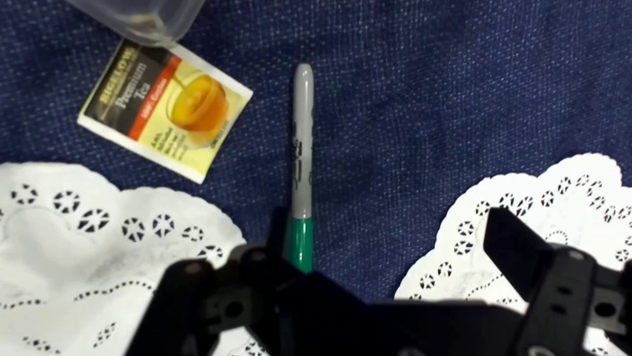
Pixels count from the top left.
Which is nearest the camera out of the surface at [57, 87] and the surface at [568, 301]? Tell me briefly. Closer: the surface at [568, 301]
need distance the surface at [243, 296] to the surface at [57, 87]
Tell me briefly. It's about 5.3 inches.
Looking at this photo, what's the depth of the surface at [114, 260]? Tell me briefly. Maybe 7.7 inches.
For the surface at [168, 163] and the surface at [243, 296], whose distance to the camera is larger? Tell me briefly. Farther: the surface at [168, 163]
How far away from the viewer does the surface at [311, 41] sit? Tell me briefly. About 7.3 inches from the camera.
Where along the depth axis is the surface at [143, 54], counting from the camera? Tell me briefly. 6.7 inches from the camera.
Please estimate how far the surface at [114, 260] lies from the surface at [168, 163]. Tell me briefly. They're about 2.5 inches apart.
